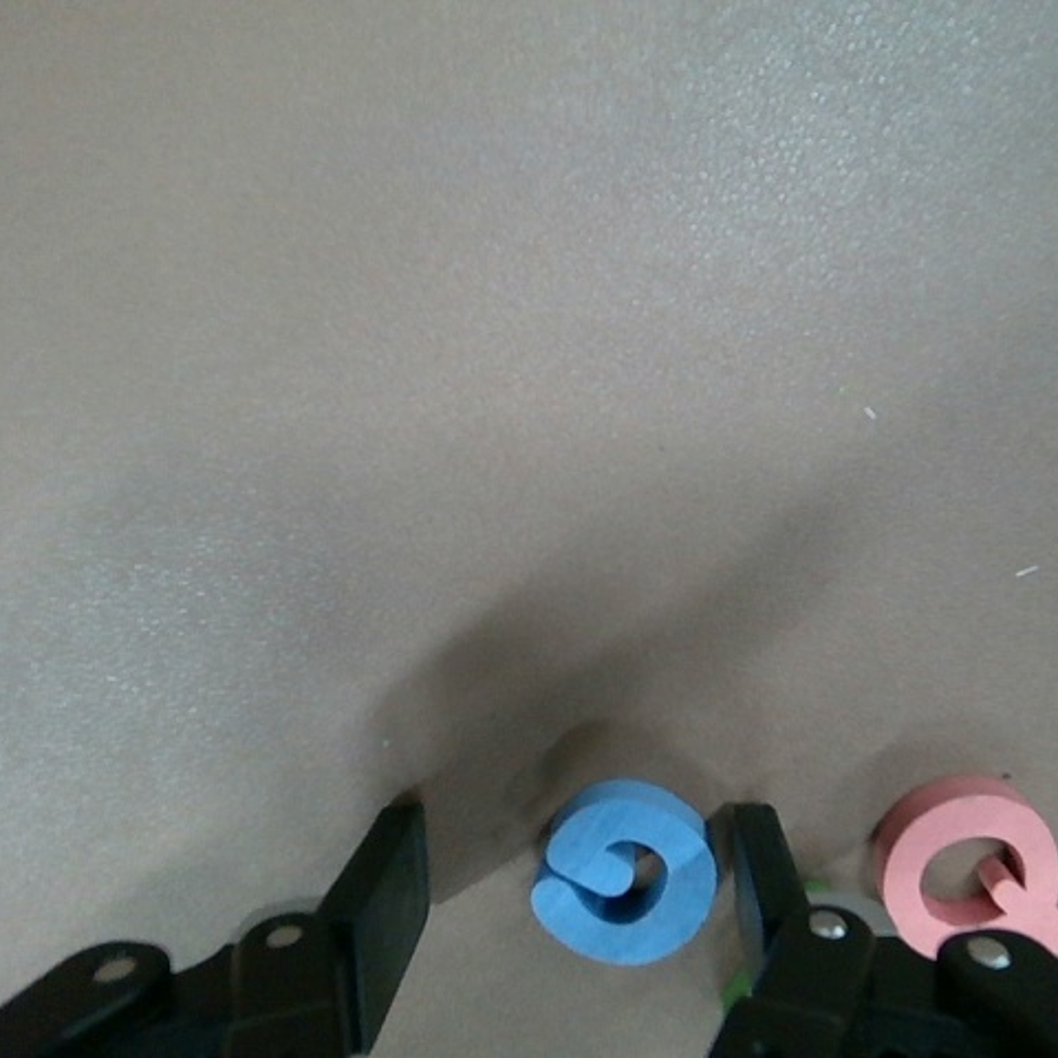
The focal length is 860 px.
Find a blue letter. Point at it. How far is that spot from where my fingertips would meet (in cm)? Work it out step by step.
Where the fingertips would meet: at (577, 843), depth: about 16.4 cm
Blue letter: at (624, 871), depth: about 14.7 cm
Forward = object depth - fingertip depth = 14.7 - 16.4 = -1.7 cm
Right of the fingertips: about 0.9 cm
Down from the fingertips: about -0.1 cm
Distance = sqrt(forward^2 + right^2 + down^2) = sqrt((-1.7)^2 + 0.9^2 + (-0.1)^2) = 1.9 cm
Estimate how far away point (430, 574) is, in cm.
14.6
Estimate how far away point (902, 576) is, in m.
0.15
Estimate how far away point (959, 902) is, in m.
0.16
